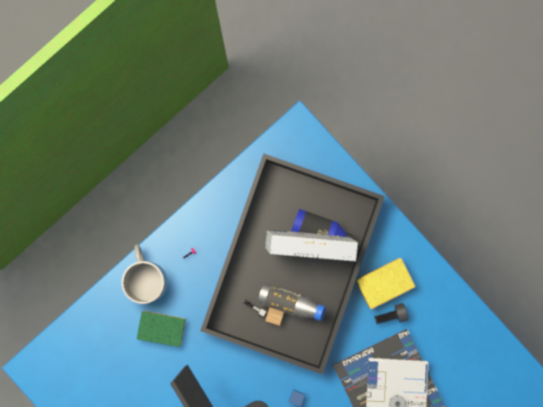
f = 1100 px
Please tell me the depth of the sponge at (160, 328) as seen from the camera. A rough figure will do. Reply in plain English.
=> 2.3 meters, roughly.
Say whether the bolt at (394, 315) is located less than 5.4 meters from the camera that shot this.
=> Yes.
distance from camera to the cube at (297, 398)? A rough figure will do. Reply in plain English.
=> That's 2.3 meters.
How far does the camera sit from the surface at (269, 161)? A rough figure will do. Reply in plain English.
=> Its depth is about 2.3 meters.
What depth does the camera see the surface at (325, 405) at? A rough figure will do. Reply in plain English.
=> Looks like 2.3 meters.
How much distance separates the camera from the surface at (354, 272)? A rough figure will do. Reply in plain English.
=> Roughly 2.2 meters from the viewpoint.
What's the camera depth reading for the surface at (136, 301)? A rough figure will do. Reply in plain English.
=> Around 2.2 meters.
I'd like to know the distance between the bolt at (394, 315) and the sponge at (160, 328). A rough figure will do. Reply in plain English.
=> roughly 0.5 meters
